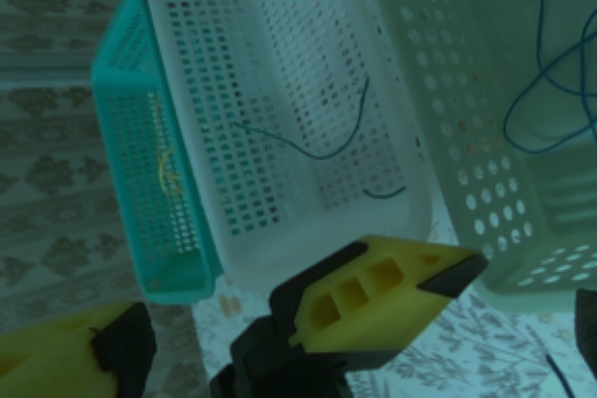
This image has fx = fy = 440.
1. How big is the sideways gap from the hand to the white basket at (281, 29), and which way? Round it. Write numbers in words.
Eight centimetres left
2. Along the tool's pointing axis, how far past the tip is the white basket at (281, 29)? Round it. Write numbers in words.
Forty centimetres
